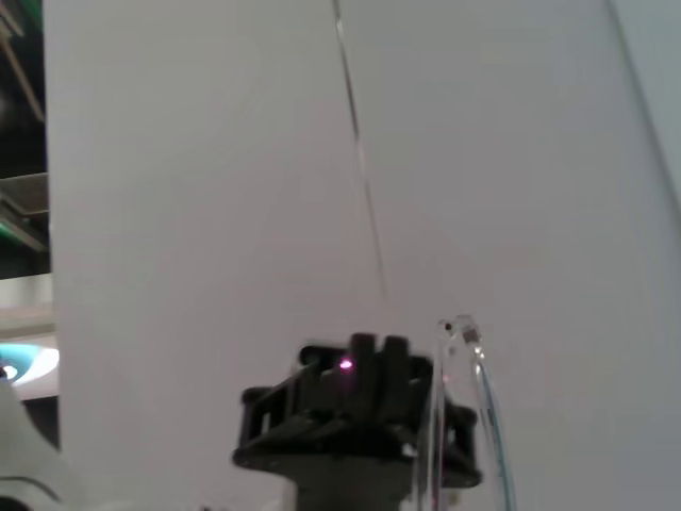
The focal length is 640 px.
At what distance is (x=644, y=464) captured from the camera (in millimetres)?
708

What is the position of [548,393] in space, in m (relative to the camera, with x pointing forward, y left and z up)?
(0.730, -0.226, -0.154)

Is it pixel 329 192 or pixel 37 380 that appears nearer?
pixel 329 192

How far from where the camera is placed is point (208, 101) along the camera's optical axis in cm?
83.1

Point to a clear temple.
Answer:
[492,415]

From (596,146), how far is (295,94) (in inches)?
15.01

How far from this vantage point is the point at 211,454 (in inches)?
28.51

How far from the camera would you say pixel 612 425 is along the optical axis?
0.72 metres

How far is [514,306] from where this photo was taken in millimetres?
756

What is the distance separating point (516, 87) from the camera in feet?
2.69

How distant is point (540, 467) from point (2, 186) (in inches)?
86.17

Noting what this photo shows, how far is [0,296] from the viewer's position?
90.01 inches

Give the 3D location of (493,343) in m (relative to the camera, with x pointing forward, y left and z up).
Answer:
(0.746, -0.168, -0.100)

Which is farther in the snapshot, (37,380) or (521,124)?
(37,380)

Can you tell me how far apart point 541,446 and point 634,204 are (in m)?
0.31

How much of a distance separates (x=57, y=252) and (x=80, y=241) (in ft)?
0.10

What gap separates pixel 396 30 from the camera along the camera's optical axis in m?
0.84
